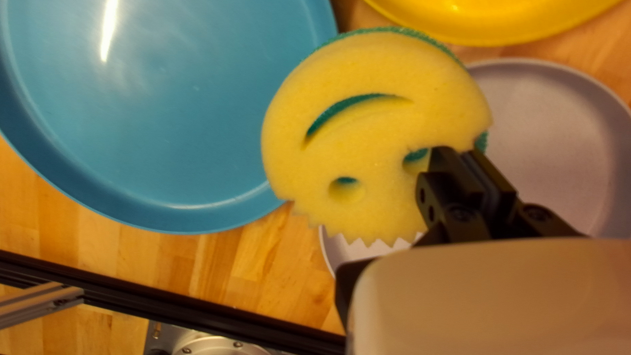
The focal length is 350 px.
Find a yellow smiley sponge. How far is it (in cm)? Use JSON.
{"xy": [378, 100], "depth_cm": 14.1}
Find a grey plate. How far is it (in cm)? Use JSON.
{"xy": [559, 132], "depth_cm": 26.4}
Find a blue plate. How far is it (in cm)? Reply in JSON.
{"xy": [141, 79], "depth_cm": 25.3}
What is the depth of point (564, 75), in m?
0.239
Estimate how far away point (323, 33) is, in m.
0.227
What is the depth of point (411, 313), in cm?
6.6
